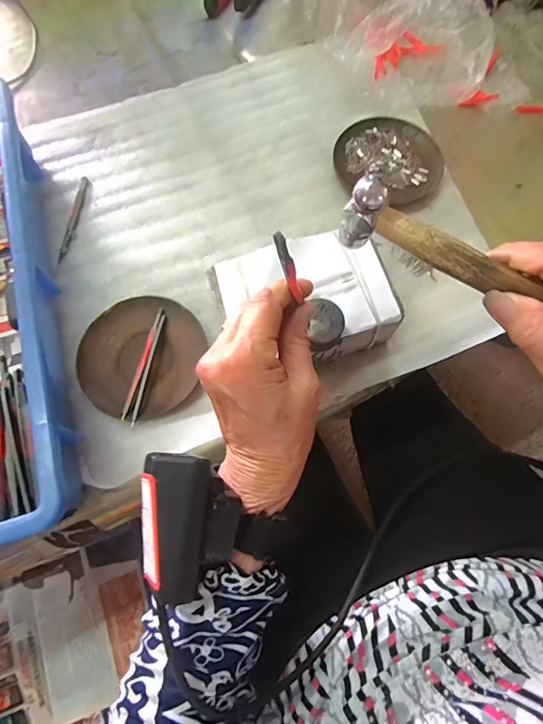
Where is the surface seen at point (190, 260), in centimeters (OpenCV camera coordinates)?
(-8.3, -10.4, 41.6)

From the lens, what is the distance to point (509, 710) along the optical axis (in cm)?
18.8

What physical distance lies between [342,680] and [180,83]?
62.0cm

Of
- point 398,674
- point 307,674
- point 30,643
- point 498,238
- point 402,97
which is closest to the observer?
point 398,674

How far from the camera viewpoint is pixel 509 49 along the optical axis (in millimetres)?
503

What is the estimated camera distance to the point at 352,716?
235 millimetres

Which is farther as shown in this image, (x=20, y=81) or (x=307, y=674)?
(x=20, y=81)

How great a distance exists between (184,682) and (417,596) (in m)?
0.17

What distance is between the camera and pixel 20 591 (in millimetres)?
561

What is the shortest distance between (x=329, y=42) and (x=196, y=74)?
0.541 feet

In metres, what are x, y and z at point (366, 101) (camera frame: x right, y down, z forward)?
(0.107, -0.293, 0.456)

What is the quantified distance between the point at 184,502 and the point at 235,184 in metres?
0.36

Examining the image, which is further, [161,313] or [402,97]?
[402,97]

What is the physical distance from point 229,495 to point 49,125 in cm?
49.3

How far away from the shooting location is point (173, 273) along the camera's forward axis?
409mm

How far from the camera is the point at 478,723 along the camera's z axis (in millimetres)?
190

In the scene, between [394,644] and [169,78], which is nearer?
[394,644]

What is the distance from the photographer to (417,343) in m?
0.37

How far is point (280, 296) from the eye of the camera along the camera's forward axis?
0.23 meters

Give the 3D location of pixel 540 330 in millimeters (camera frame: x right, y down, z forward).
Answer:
(127, -15, 191)

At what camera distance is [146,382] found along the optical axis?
0.36 m

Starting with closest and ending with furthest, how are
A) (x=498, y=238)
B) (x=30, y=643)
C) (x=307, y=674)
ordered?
1. (x=307, y=674)
2. (x=498, y=238)
3. (x=30, y=643)

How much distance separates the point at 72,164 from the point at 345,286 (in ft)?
1.14
